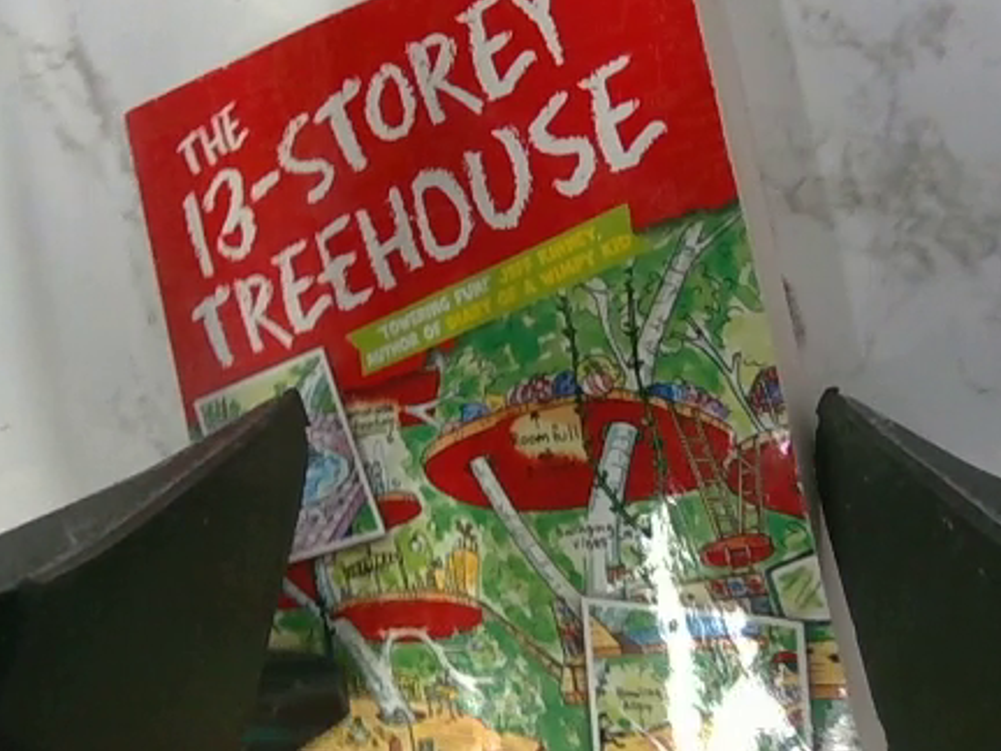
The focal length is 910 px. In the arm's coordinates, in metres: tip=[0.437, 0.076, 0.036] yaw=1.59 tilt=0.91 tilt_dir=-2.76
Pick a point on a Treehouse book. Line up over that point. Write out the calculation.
Treehouse book: at (443, 216)
Going straight down, the gripper lands at: (565, 418)
Error right in the picture: about -0.022 m
Error up in the picture: about 0.033 m
Picture right, in the arm's axes = (cos(yaw), sin(yaw)) = (cos(1.59), sin(1.59)) = (-0.019, 1.000)
Picture up, in the arm's axes = (-sin(yaw), cos(yaw)) = (-1.000, -0.019)
Move = error right * picture right + error up * picture up = -0.022 * (-0.019, 1.000) + 0.033 * (-1.000, -0.019) = (-0.033, -0.023) m
Goal = tip + move = (0.437, 0.076) + (-0.033, -0.023) = (0.404, 0.053) m
Length of the move = sqrt((-0.033)^2 + (-0.023)^2) = 0.040 m
Lined up before moving (within 0.02 m)? 0.040 >= 0.02, so no
